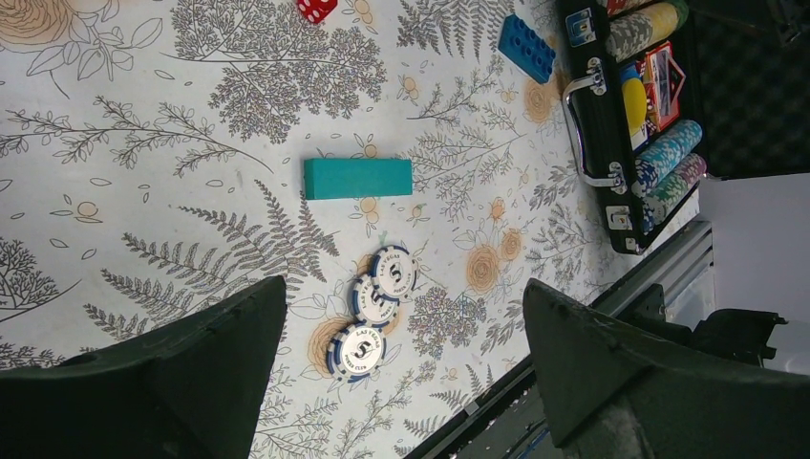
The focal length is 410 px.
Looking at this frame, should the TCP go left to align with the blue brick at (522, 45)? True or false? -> False.
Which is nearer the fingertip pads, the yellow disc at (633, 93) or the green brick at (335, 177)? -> The green brick.
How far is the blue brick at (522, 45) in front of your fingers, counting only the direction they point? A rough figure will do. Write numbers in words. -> Twenty-seven centimetres.
